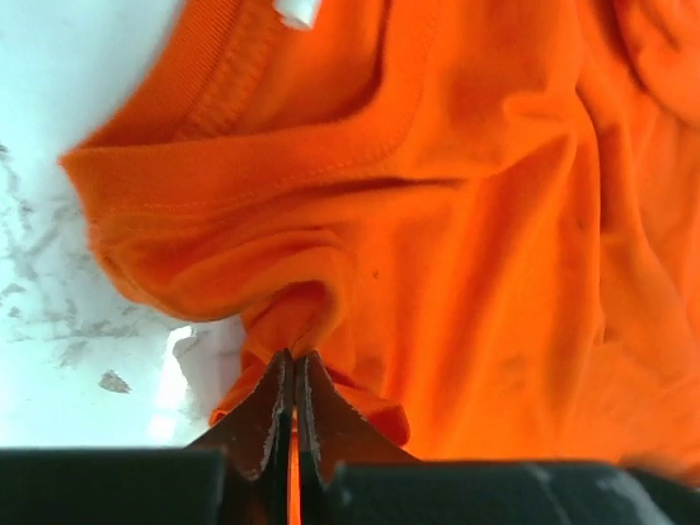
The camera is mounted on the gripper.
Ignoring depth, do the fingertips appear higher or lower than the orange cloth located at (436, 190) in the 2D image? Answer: In the 2D image, the fingertips appear lower than the orange cloth located at (436, 190).
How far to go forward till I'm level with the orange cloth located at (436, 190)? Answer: Still 6.4cm.
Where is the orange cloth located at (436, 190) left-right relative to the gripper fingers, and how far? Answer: It's 5.1cm right.
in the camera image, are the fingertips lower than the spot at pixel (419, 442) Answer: No.
